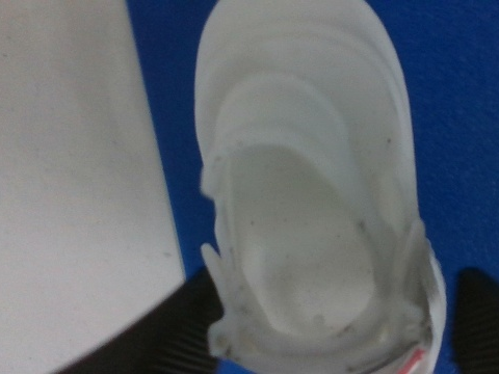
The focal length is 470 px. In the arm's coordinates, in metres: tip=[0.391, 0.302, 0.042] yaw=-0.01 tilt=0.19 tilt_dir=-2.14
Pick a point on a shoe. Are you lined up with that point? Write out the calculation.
Shoe: at (300, 209)
Spot straight below the gripper: (339, 272)
Error right in the image ≈ -0.011 m
Error up in the image ≈ 0.017 m
Image right, in the arm's axes = (cos(yaw), sin(yaw)) = (cos(-0.01), sin(-0.01)) = (1.000, -0.010)
Image up, in the arm's axes = (-sin(yaw), cos(yaw)) = (0.010, 1.000)
Move = error right × image right + error up × image up = -0.011 × (1.000, -0.010) + 0.017 × (0.010, 1.000) = (-0.011, 0.017) m
Goal = tip + move = (0.391, 0.302) + (-0.011, 0.017) = (0.380, 0.319) m
Distance to move = √((-0.011)² + 0.017²) = 0.02025 m
Lined up (within 0.02 m)? 0.02025 ≥ 0.02, so no
